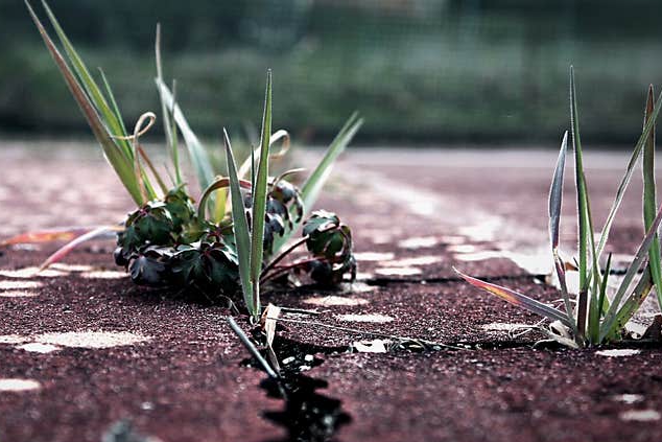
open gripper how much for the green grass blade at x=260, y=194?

0.5 cm

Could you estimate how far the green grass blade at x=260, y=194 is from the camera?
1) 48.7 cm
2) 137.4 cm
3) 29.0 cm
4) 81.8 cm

1

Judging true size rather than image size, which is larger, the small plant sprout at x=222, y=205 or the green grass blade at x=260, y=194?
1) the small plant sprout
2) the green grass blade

1

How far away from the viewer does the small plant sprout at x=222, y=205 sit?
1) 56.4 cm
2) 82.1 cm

1

